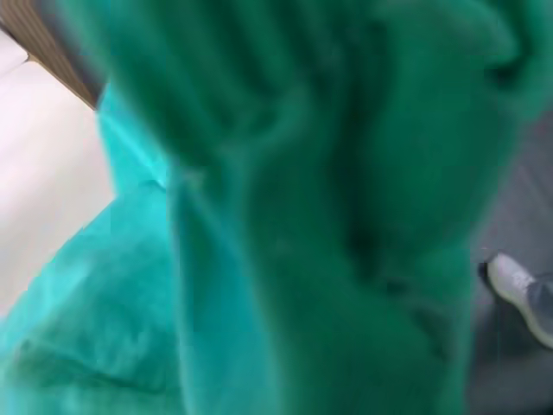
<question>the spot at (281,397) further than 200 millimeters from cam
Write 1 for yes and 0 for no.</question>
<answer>0</answer>
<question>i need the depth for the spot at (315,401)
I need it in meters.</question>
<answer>0.079 meters.</answer>
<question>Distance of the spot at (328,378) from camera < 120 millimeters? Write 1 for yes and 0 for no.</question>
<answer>1</answer>
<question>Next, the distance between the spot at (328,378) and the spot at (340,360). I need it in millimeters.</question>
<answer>5 millimeters.</answer>
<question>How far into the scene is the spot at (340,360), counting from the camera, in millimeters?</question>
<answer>85 millimeters.</answer>
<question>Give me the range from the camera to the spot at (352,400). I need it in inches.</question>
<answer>3.2 inches.</answer>
